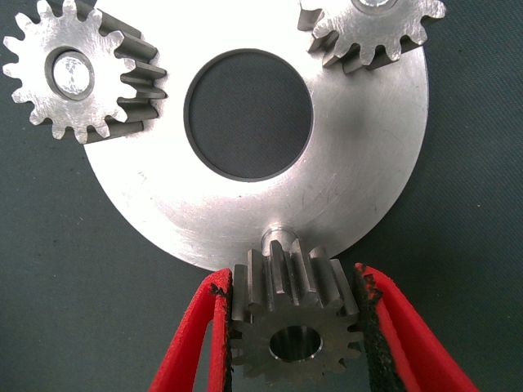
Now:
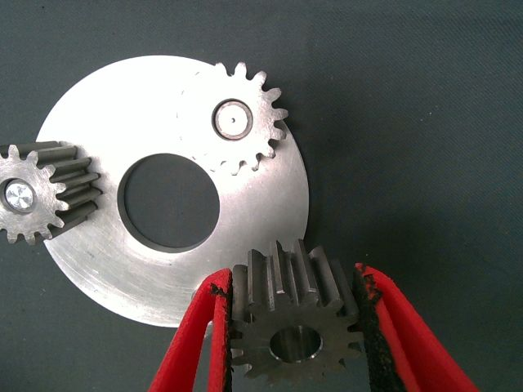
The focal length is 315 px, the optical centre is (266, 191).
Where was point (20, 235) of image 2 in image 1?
[68, 129]
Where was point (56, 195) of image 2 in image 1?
[121, 76]
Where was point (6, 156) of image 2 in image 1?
[59, 13]
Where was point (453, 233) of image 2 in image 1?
out of view
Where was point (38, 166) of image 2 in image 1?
[101, 32]
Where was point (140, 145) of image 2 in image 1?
[220, 37]
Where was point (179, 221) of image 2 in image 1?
[254, 144]
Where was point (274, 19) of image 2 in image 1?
out of view
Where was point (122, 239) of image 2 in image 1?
[183, 160]
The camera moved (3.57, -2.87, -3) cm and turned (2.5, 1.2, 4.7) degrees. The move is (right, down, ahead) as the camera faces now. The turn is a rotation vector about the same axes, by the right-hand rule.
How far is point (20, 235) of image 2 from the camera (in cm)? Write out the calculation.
Same point in image 1: (68, 129)
Lens distortion: small
With the camera's turn undone = (68, 129) rotated by (-2.5, -1.2, -4.7) degrees = (56, 159)
Parallax in y = 159 − 235 = -76 px
Pixels from centre = 159 − 191 = -32 px
Depth = (focal length × move down − pixels from centre × move ahead) ÷ parallax = (315 × (-2.87) − (-32) × (-3)) ÷ (-76) = (-904.05 − 96) ÷ (-76) = -1000.05 ÷ (-76) = 13.2 cm
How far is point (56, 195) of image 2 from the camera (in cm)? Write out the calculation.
Same point in image 1: (121, 76)
Lens distortion: small
With the camera's turn undone = (121, 76) rotated by (-2.5, -1.2, -4.7) degrees = (107, 103)
Parallax in y = 103 − 195 = -92 px
Pixels from centre = 103 − 191 = -88 px
Depth = (focal length × move down − pixels from centre × move ahead) ÷ parallax = (315 × (-2.87) − (-88) × (-3)) ÷ (-92) = (-904.05 − 264) ÷ (-92) = -1168.05 ÷ (-92) = 12.7 cm
